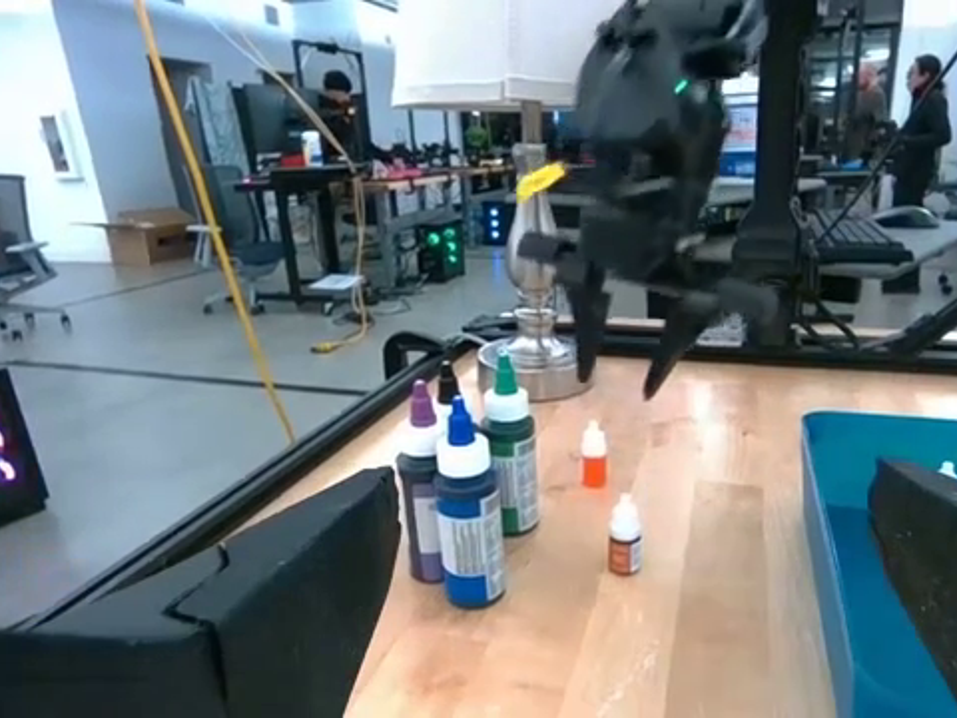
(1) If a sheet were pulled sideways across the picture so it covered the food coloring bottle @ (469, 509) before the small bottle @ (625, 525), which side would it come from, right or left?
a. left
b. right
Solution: a
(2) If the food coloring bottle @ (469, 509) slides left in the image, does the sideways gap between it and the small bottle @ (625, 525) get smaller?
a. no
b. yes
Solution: a
